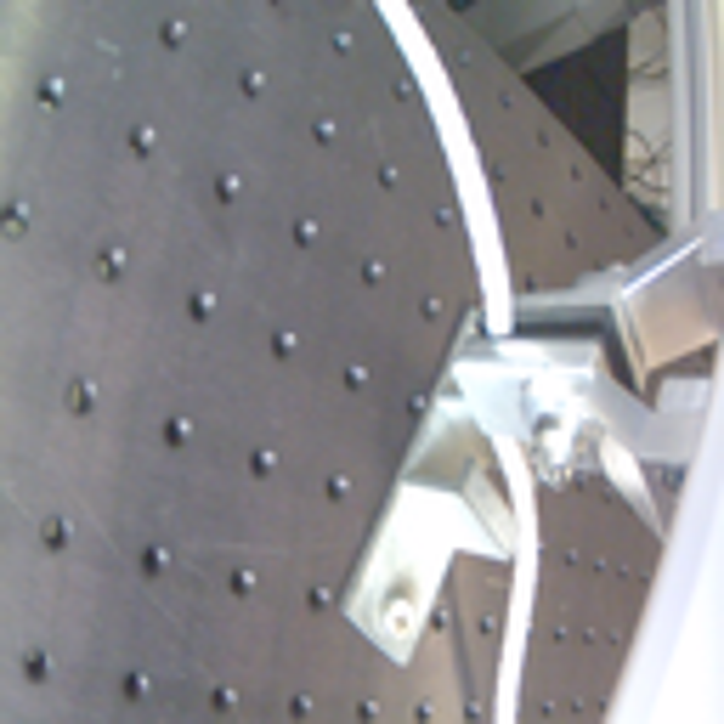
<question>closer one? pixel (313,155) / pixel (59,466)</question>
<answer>pixel (59,466)</answer>
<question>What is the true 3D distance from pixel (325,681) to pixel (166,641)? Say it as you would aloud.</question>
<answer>fifty-two millimetres</answer>
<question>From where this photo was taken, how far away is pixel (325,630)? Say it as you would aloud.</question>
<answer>one hundred seventy-three millimetres</answer>
